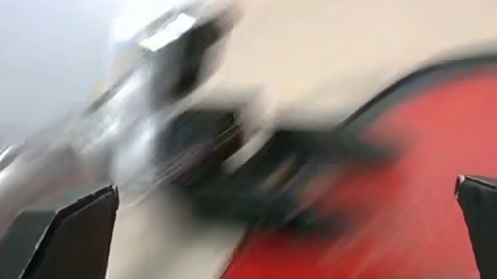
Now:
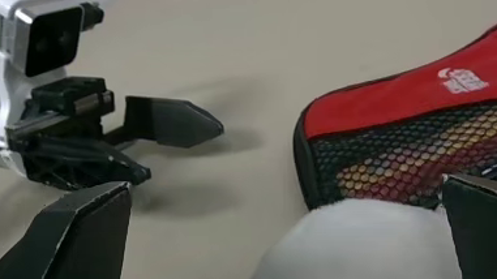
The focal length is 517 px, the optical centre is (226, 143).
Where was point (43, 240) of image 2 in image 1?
on the gripper
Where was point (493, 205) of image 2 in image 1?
on the gripper
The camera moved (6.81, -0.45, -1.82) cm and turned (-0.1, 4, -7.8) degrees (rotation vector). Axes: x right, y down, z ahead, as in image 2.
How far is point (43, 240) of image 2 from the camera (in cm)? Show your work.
Same point in image 1: it moves with the camera, so can't triangulate
Estimated depth ~ 7.2 cm
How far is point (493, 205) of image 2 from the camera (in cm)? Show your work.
Same point in image 1: it moves with the camera, so can't triangulate
Estimated depth ~ 8.3 cm
